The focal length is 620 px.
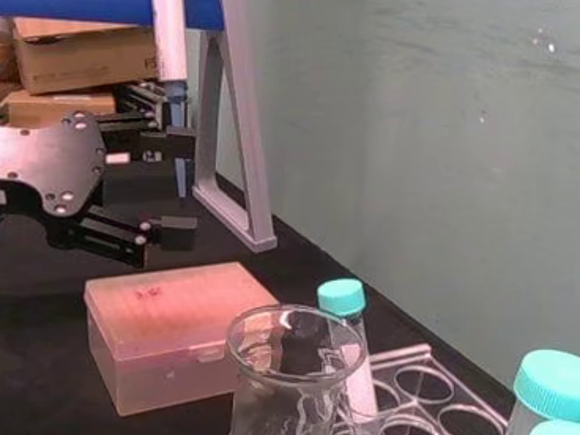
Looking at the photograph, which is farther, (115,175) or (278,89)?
(278,89)

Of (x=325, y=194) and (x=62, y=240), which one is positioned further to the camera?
(x=325, y=194)

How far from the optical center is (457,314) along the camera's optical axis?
97.7 cm

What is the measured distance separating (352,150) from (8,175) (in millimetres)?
901

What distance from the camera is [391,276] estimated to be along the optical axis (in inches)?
43.54

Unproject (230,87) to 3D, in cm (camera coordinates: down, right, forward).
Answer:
(-11.9, -5.5, 58.0)

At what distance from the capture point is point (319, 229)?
129.1cm

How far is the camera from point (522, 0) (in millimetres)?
825

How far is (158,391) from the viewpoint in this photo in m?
0.369

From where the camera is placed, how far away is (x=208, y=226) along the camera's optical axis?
25.78 inches

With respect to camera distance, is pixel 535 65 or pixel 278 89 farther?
pixel 278 89

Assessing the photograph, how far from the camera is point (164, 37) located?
0.512 metres

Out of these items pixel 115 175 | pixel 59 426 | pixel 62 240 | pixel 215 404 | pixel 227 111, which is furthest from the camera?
pixel 227 111

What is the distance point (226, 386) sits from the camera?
15.58 inches

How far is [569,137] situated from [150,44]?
136.7cm

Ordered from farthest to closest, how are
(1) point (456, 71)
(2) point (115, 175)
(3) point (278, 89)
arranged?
(3) point (278, 89) > (1) point (456, 71) > (2) point (115, 175)

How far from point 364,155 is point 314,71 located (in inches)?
8.63

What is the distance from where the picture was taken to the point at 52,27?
5.590ft

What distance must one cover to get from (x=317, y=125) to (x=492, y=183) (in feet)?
1.471

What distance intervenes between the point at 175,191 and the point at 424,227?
454mm

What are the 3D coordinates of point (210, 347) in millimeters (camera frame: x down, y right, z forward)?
(80, -49, 374)

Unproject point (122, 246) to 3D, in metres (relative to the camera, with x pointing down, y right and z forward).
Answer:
(0.015, -0.085, 0.309)

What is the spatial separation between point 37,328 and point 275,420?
0.311 metres
